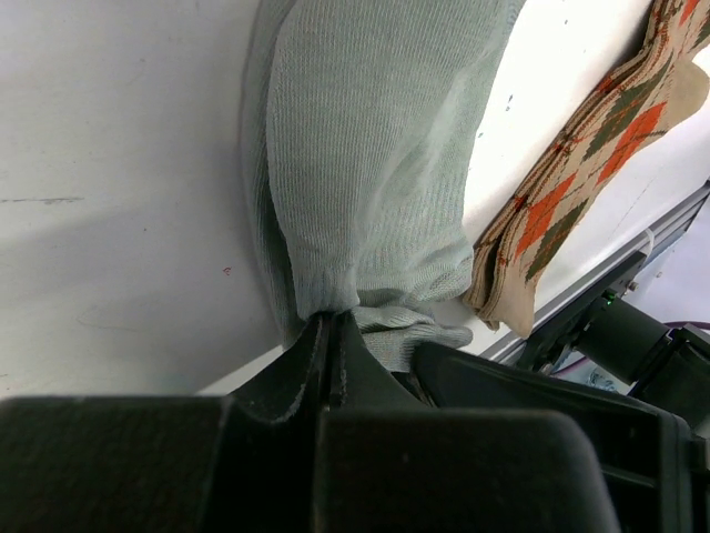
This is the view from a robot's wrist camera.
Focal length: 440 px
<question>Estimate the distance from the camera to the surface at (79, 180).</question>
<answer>Approx. 81 mm.</answer>
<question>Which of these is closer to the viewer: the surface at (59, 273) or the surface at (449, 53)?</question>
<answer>The surface at (59, 273).</answer>
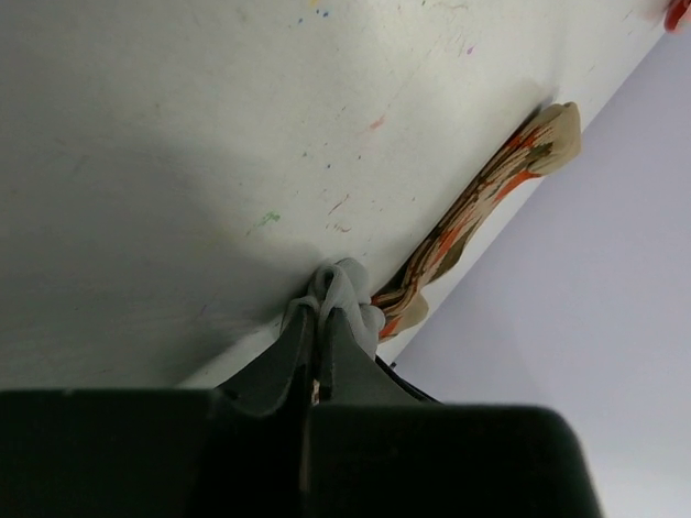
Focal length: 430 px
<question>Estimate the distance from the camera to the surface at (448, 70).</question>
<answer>Approx. 128 mm.</answer>
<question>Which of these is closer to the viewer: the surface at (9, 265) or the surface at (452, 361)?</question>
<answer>The surface at (9, 265).</answer>
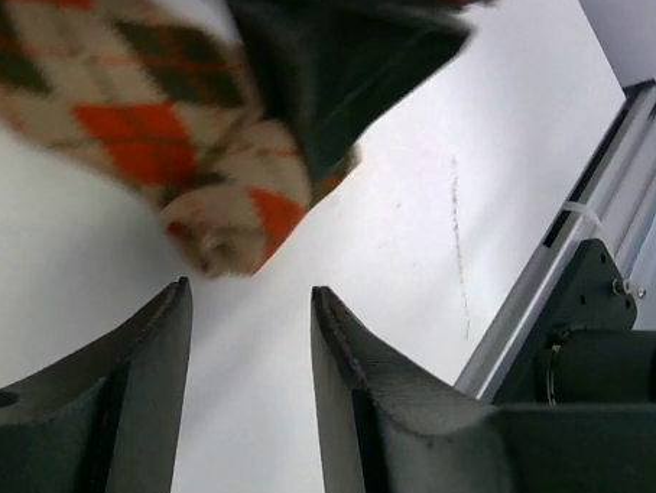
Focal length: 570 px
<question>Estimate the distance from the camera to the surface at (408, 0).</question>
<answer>Approx. 155 mm.</answer>
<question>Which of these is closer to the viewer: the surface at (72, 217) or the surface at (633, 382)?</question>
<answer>The surface at (72, 217).</answer>
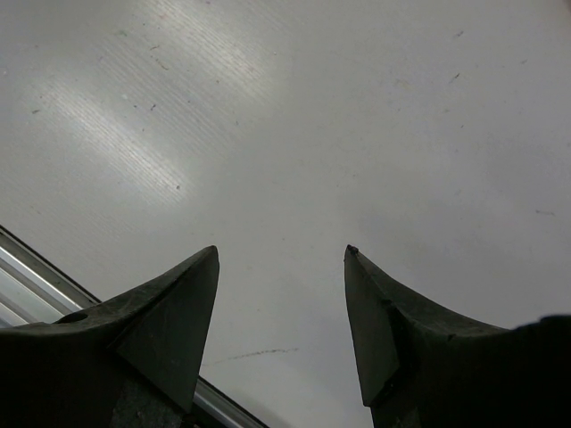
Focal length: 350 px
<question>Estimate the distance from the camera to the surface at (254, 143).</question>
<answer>Approx. 318 mm.</answer>
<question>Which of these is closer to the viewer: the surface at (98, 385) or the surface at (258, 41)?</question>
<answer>The surface at (98, 385).</answer>
